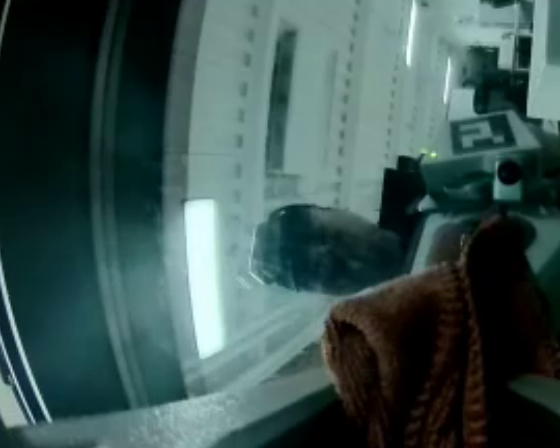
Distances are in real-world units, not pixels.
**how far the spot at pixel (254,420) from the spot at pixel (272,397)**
0.012 m.

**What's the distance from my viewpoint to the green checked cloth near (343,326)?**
I can't answer that: there isn't a green checked cloth in the photo.

